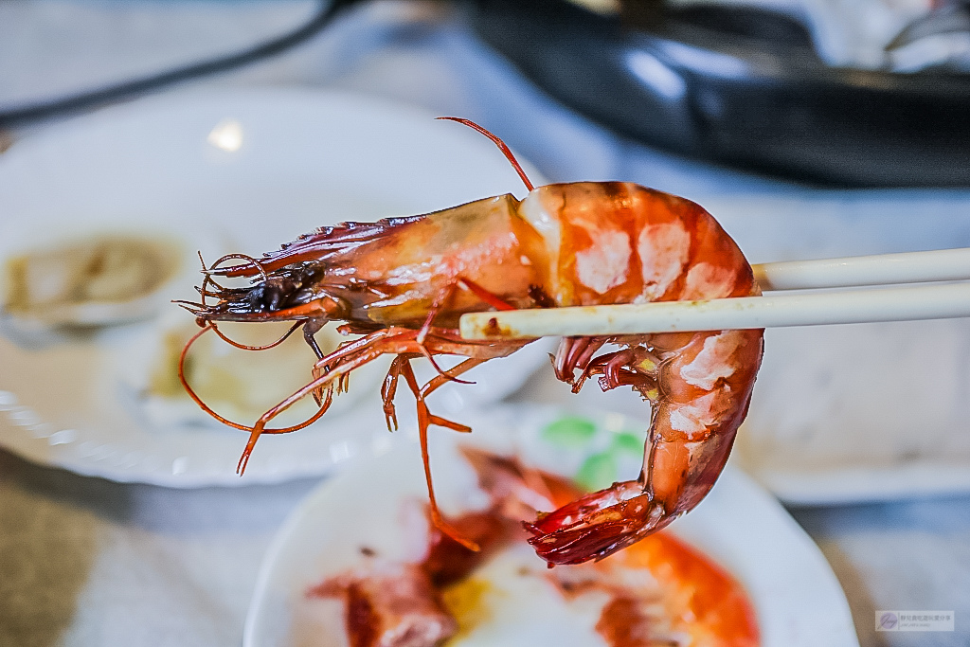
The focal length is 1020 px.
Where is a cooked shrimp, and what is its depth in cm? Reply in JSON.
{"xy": [524, 273], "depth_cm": 18.2}
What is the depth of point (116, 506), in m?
0.266
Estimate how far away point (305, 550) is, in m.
0.234
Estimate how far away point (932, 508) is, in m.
0.268
